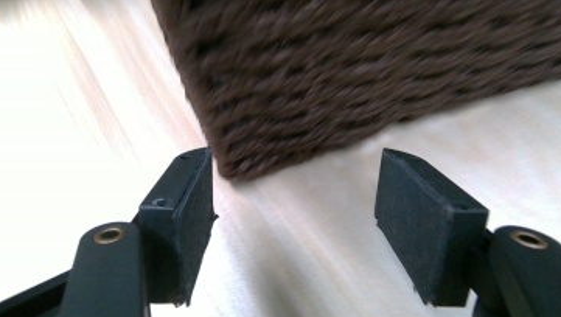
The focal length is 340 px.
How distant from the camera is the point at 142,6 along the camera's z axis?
0.723 feet

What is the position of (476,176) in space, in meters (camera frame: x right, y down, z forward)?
(0.084, 0.008, 0.150)

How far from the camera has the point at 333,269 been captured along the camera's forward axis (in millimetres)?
131

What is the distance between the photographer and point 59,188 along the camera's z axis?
0.153 m

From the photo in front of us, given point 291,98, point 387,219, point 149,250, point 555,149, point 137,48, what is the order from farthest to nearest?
point 137,48 → point 555,149 → point 291,98 → point 387,219 → point 149,250

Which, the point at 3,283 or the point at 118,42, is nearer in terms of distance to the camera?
the point at 3,283

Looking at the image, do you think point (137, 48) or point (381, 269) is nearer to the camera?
point (381, 269)

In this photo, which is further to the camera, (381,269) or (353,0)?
(381,269)

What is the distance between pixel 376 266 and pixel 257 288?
0.151 ft

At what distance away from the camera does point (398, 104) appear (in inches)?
5.78

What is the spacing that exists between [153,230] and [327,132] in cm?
9.9

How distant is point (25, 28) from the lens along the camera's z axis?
8.51 inches

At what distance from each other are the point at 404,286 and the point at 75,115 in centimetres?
17.7

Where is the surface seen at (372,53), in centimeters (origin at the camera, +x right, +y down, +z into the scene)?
(3.2, -3.6, 11.7)

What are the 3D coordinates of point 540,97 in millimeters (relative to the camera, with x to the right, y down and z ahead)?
(125, -30, 168)

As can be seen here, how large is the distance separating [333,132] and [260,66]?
0.178 feet

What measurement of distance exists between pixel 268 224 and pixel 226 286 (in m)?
0.029

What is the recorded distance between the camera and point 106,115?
174 mm

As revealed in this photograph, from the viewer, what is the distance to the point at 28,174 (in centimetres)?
15.8

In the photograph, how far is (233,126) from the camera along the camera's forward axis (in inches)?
4.82

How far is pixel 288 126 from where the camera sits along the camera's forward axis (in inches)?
5.25

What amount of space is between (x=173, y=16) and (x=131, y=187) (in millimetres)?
94

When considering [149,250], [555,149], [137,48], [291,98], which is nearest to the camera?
[149,250]
